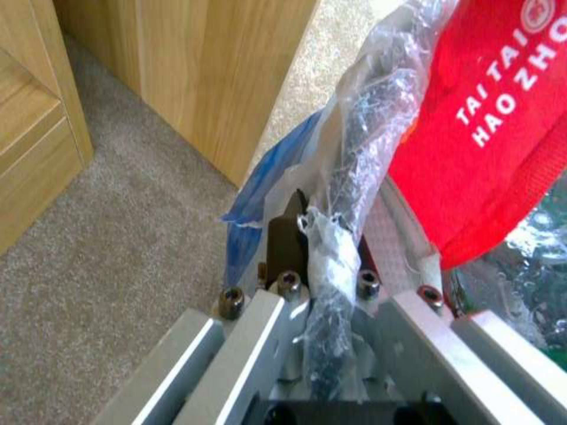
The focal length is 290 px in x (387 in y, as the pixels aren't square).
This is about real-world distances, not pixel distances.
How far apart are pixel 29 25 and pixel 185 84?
0.122 m

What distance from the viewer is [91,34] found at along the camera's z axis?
32.1cm

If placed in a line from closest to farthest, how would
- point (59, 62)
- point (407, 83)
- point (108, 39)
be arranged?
point (407, 83) < point (59, 62) < point (108, 39)

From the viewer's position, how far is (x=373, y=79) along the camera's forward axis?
0.127 meters

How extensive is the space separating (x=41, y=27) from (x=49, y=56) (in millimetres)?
21

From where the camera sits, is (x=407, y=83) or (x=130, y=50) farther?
(x=130, y=50)

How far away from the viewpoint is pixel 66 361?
10.27 inches

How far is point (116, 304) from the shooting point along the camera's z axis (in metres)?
0.290

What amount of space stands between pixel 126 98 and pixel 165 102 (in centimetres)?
6.8

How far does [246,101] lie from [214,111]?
44 mm

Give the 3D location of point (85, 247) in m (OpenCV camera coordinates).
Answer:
(-0.205, 0.025, 0.296)

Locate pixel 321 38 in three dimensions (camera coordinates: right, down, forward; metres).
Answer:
(0.076, -0.259, 0.559)

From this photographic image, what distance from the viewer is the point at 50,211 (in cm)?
29.4

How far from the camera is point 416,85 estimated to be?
0.414 feet

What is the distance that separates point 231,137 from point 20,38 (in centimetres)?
17.4

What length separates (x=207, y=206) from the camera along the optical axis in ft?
1.155

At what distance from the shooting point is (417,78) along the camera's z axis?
12.7cm

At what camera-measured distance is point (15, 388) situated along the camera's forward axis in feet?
0.801

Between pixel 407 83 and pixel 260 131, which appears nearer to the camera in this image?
pixel 407 83

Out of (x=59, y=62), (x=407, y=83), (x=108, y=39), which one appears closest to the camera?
(x=407, y=83)

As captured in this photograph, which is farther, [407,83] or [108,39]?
[108,39]

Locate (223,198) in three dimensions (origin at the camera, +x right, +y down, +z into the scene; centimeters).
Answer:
(-7.4, -1.6, 36.2)

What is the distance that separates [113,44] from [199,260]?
0.202m
